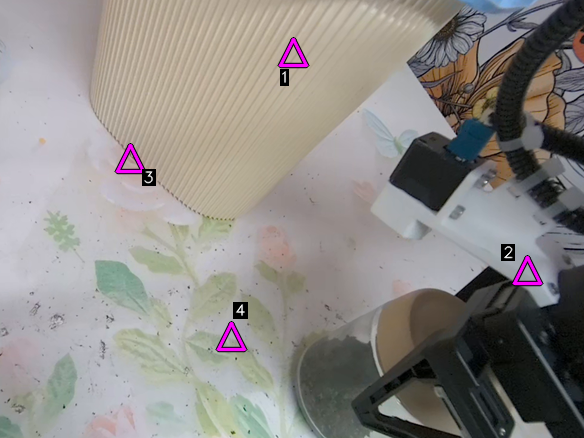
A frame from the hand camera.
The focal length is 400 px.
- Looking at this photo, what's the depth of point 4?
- 0.306 meters.
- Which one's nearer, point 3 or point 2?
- Point 2.
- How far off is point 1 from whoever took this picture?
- 0.246 meters.
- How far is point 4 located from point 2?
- 0.180 meters.
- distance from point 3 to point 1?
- 0.173 meters.
